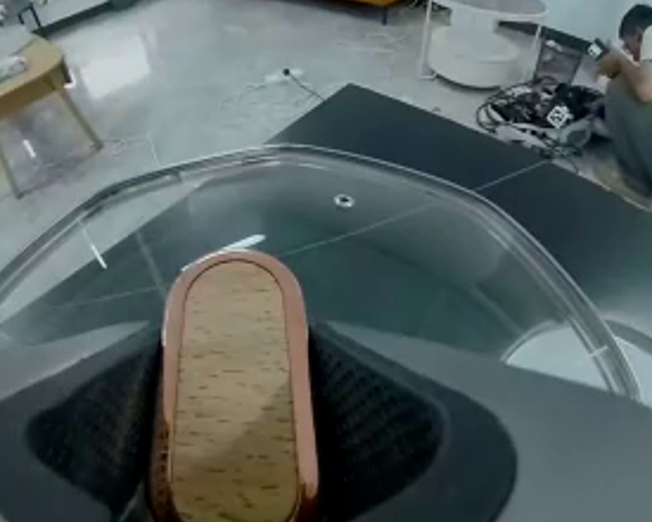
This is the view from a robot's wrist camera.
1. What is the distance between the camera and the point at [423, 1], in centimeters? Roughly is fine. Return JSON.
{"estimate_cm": 237}
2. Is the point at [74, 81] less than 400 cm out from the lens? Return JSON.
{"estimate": true}
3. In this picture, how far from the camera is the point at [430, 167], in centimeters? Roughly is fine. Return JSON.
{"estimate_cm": 24}
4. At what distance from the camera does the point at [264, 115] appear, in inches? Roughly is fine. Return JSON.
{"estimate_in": 59}
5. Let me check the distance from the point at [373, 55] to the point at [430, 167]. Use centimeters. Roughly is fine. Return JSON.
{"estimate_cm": 196}
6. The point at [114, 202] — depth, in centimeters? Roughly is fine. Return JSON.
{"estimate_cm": 19}
